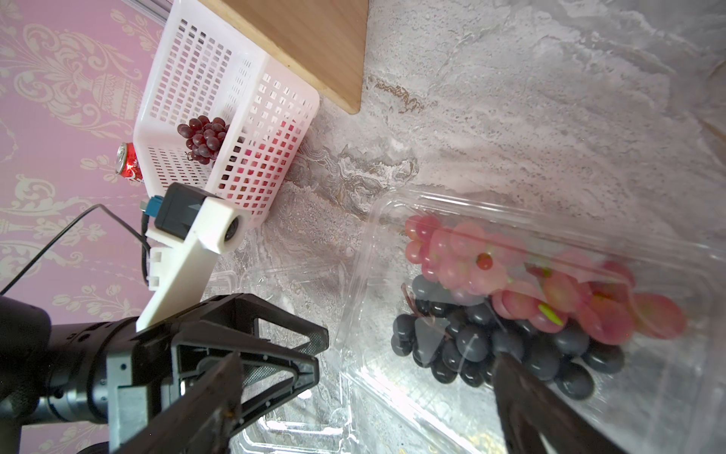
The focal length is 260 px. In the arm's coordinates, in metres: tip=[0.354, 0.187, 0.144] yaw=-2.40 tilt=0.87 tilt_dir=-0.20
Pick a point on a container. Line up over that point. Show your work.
Container: at (654, 405)
Spot straight below the gripper: (444, 330)
Offset right in the image: about 0.101 m
Offset up in the image: about -0.032 m
Image right, in the arm's axes = (cos(yaw), sin(yaw)) = (cos(-2.40), sin(-2.40)) = (-0.737, -0.675)
Image up, in the arm's axes = (-sin(yaw), cos(yaw)) = (0.675, -0.737)
Move = offset right * image right + offset up * image up = 0.101 * (-0.737, -0.675) + (-0.032) * (0.675, -0.737) = (-0.096, -0.045) m
Goal = tip + move = (0.354, 0.187) + (-0.096, -0.045) = (0.258, 0.142) m
Length of the move = sqrt((-0.096)^2 + (-0.045)^2) = 0.106 m
Lined up to begin with (within 0.02 m)? 0.106 >= 0.02, so no
